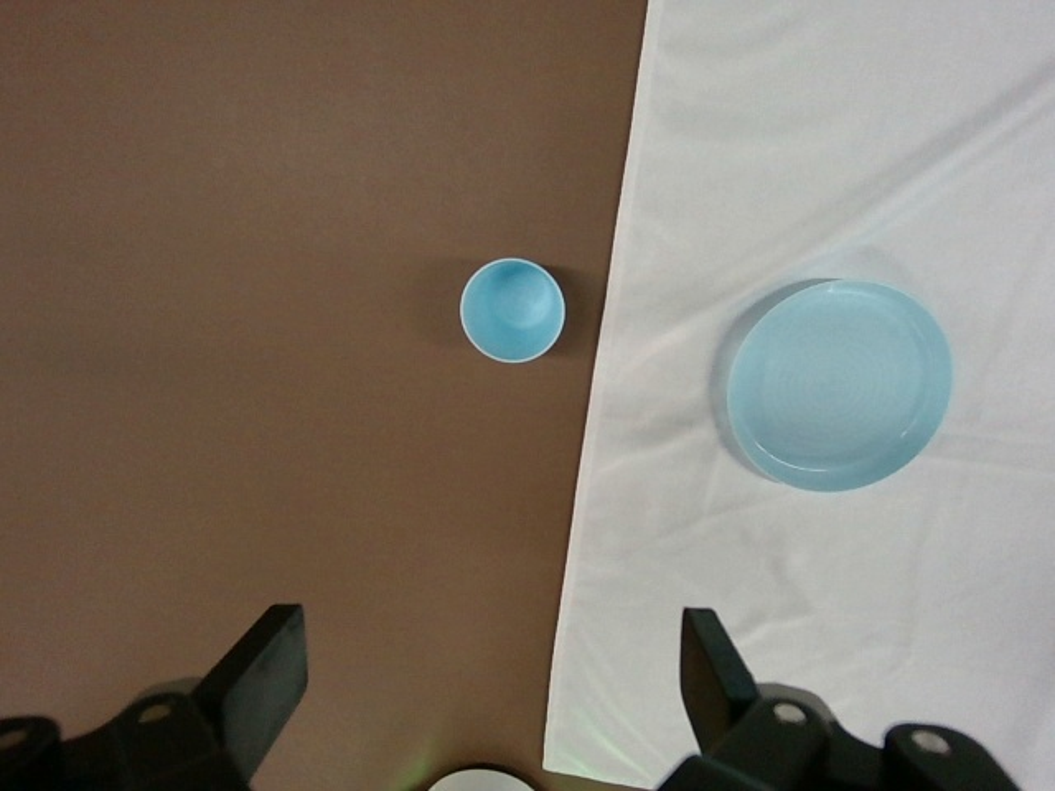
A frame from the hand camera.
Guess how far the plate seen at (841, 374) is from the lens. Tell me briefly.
The z-distance from the camera to the plate seen at (841, 374) is 54.4 centimeters.
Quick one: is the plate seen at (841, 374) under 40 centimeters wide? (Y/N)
Y.
